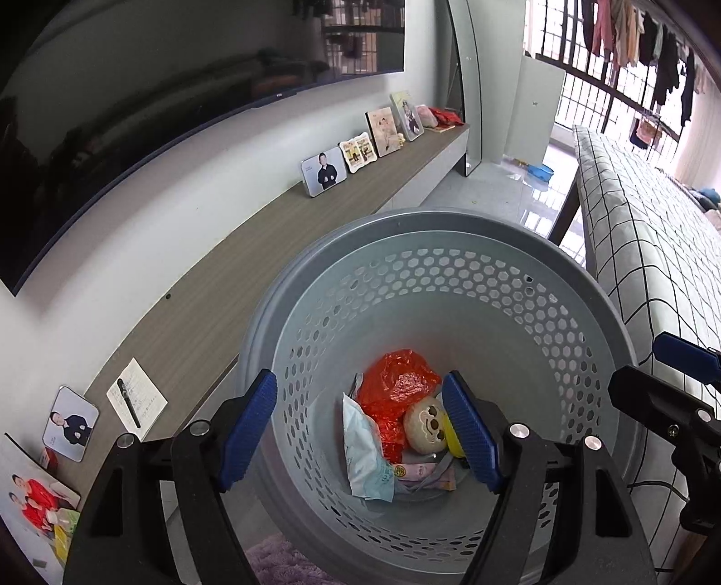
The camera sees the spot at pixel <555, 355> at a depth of 20.5 centimetres.
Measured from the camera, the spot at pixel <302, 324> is 18.7 centimetres away.
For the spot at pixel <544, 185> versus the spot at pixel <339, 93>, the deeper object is the spot at pixel <544, 185>.
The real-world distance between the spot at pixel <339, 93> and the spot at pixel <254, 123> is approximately 38.0 centimetres.
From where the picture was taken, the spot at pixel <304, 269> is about 17.3 centimetres away.
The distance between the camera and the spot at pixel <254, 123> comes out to 61.7 centimetres.
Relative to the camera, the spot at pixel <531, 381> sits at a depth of 22.6 centimetres.
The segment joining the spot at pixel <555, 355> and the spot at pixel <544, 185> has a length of 223.2 centimetres.
